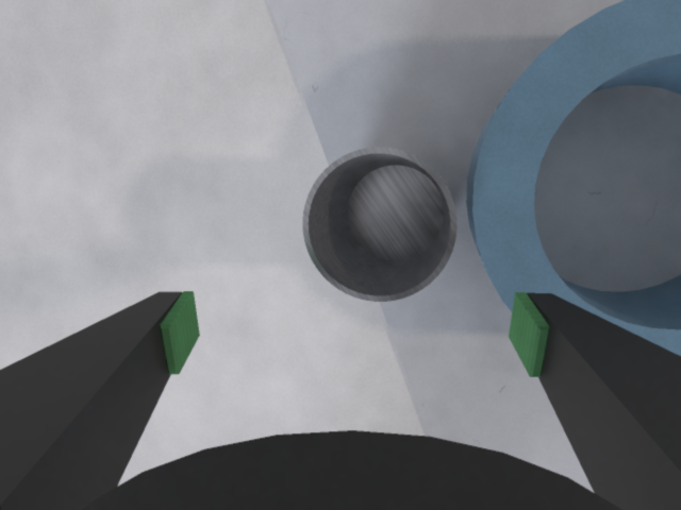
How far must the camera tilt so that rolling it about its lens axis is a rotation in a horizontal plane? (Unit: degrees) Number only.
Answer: 15
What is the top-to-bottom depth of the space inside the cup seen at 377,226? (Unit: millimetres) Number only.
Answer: 50
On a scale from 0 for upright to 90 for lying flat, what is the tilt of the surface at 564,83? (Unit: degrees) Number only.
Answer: 90
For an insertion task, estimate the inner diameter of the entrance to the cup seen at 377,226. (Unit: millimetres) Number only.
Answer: 42
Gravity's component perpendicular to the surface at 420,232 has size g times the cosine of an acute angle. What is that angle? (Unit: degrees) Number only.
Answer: 0
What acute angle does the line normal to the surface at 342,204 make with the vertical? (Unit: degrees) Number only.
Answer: 85
